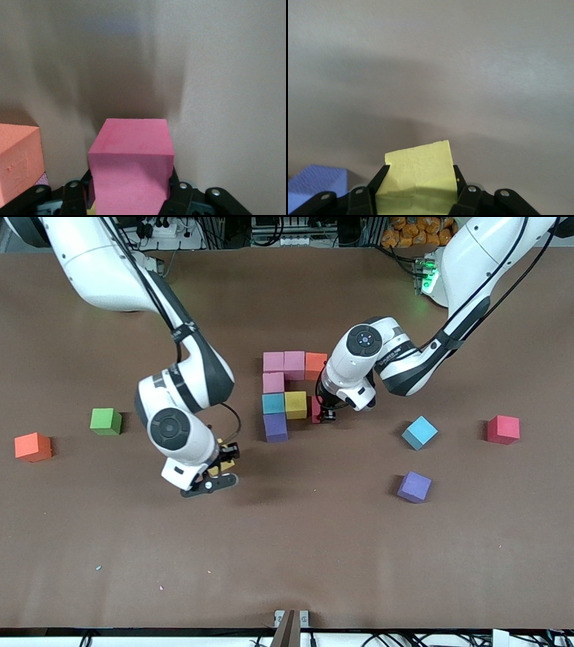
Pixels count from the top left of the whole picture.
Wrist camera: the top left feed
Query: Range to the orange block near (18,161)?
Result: Maybe 16.3 centimetres.
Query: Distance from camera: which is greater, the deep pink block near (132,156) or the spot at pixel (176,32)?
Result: The spot at pixel (176,32), by depth.
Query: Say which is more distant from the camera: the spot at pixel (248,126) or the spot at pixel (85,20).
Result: The spot at pixel (248,126) is further.
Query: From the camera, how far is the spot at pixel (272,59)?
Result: That's 15.9 centimetres.
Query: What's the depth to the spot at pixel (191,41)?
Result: The spot at pixel (191,41) sits about 15.6 centimetres away.
